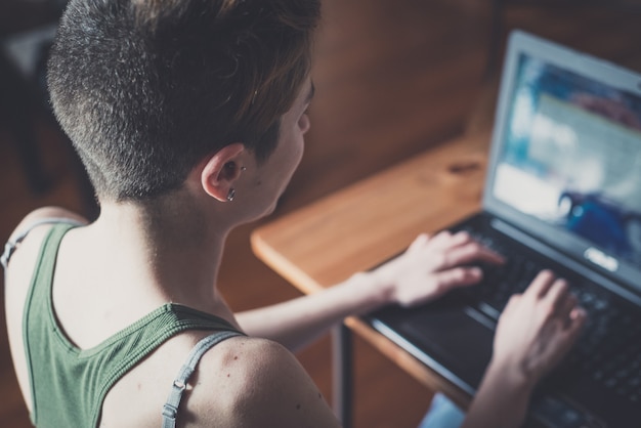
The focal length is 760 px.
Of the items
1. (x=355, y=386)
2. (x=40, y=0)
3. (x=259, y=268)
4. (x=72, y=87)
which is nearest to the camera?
(x=72, y=87)

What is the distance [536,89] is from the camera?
3.94ft

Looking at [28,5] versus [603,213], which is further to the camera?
[28,5]

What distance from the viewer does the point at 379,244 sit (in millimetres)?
1347

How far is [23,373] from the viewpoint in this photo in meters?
0.99

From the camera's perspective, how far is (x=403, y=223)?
1.39m

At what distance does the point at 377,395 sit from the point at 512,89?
1.06m

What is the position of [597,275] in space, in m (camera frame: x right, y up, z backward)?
(0.44, -0.10, -1.23)

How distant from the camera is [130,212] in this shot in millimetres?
860

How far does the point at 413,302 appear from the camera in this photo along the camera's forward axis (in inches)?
46.5

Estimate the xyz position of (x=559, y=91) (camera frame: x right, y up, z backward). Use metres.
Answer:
(0.37, 0.19, -1.18)

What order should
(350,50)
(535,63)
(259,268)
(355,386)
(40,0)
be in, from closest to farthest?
(535,63), (355,386), (259,268), (40,0), (350,50)

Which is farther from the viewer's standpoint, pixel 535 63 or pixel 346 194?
pixel 346 194

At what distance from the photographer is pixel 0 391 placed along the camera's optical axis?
79.7 inches

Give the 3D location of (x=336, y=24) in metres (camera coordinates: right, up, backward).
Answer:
(0.08, 0.95, -3.81)

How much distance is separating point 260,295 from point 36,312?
54.8 inches

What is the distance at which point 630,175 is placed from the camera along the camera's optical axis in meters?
1.15

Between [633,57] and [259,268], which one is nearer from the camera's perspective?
[259,268]

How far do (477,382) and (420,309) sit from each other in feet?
0.55

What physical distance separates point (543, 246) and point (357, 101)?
200cm

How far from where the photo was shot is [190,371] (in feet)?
2.51

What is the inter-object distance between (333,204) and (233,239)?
112cm

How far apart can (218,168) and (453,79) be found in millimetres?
2661
